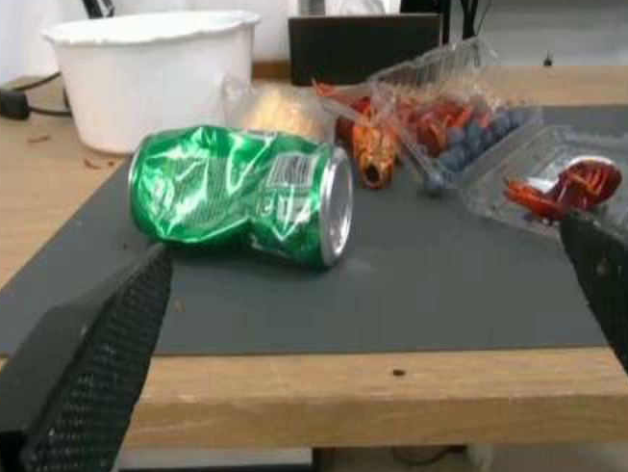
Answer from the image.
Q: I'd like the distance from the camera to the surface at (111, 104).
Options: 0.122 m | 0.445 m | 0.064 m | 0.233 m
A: 0.445 m
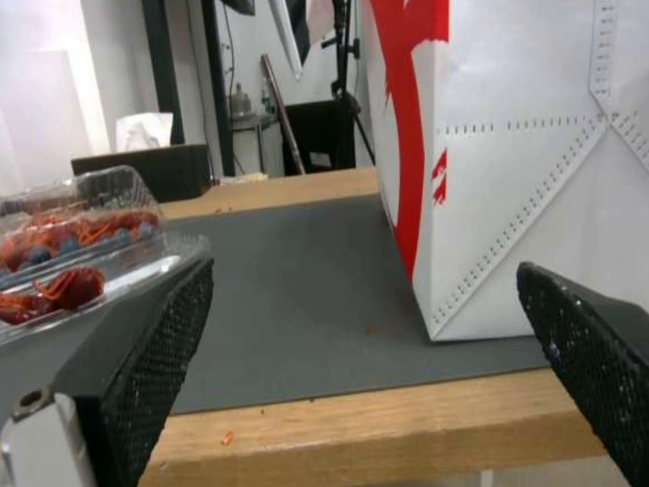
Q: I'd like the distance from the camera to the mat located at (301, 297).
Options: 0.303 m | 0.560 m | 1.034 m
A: 0.303 m
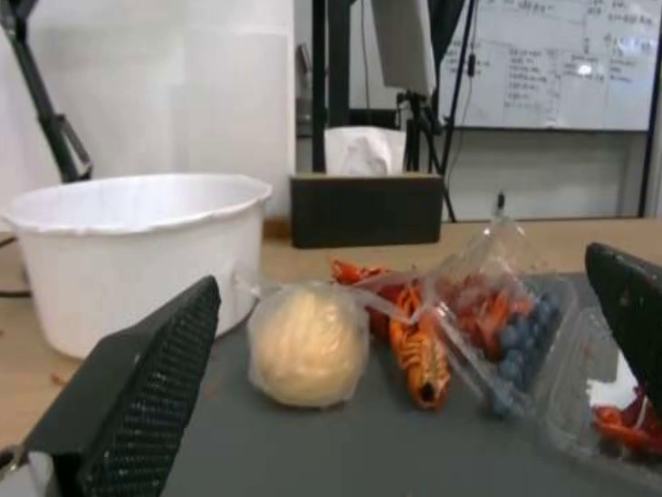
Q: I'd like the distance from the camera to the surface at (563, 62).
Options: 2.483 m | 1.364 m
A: 2.483 m
